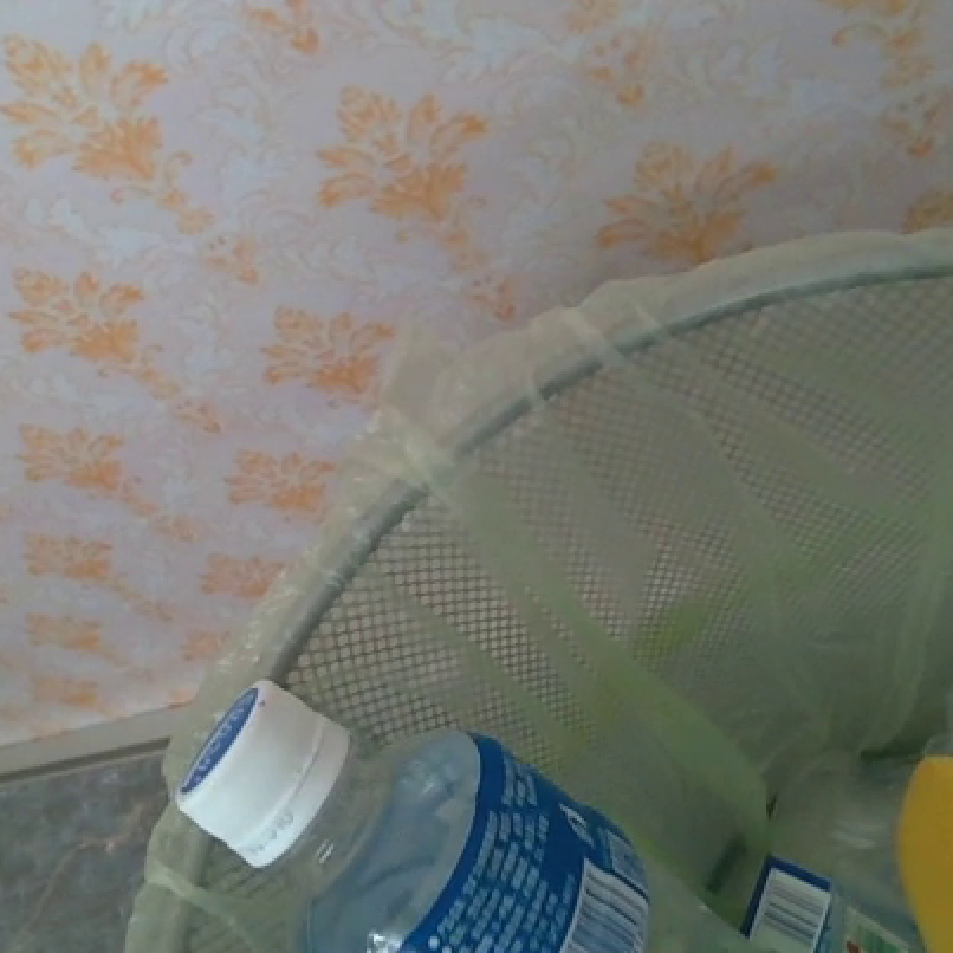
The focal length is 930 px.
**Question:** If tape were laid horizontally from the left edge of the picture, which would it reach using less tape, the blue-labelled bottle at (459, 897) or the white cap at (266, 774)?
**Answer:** the white cap

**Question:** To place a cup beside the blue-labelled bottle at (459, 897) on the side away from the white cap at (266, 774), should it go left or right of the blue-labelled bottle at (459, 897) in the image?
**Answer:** right

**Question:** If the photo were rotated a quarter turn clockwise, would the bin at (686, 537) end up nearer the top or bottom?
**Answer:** bottom

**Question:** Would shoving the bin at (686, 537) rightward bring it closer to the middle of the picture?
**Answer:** no

